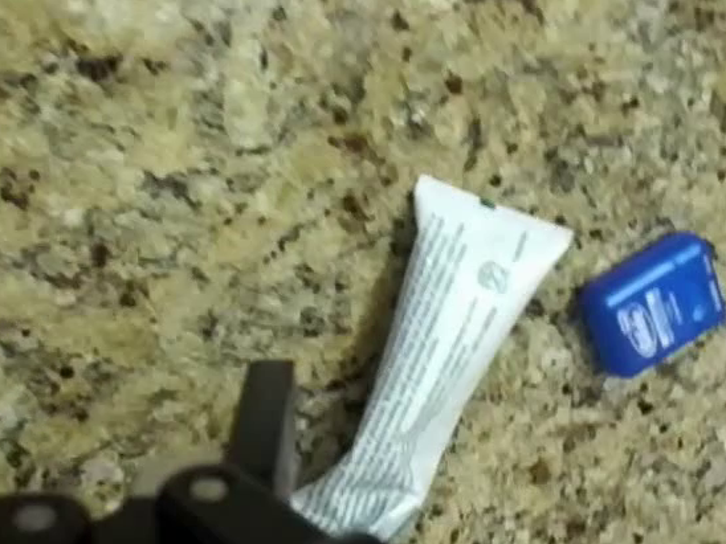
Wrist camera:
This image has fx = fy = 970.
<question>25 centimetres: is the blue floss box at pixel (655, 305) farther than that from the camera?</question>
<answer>Yep</answer>
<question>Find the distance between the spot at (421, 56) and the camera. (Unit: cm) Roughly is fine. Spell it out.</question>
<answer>Thirty-one centimetres</answer>
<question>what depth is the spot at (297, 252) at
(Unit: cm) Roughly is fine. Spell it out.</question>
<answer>Thirty-two centimetres</answer>
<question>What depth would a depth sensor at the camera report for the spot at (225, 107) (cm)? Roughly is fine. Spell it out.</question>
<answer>Twenty-nine centimetres</answer>
